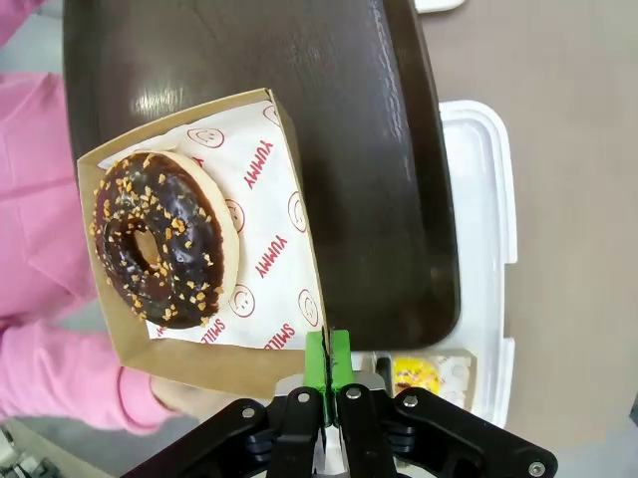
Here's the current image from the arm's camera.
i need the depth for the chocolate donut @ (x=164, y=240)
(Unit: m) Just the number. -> 0.146
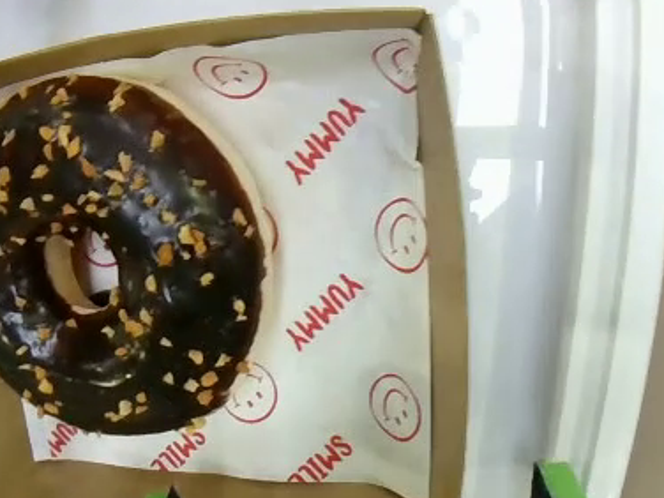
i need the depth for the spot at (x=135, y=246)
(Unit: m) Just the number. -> 0.134
